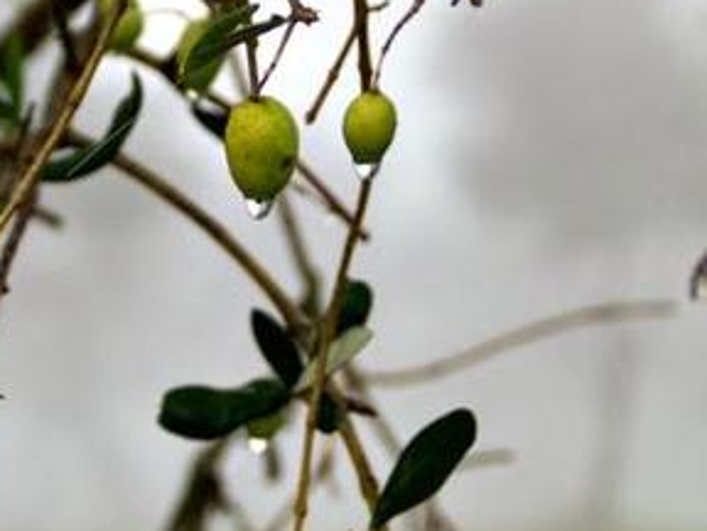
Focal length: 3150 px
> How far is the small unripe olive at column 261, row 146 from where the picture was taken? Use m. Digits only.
0.69
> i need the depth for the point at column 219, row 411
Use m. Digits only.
0.87
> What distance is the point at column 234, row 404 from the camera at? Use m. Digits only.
0.87
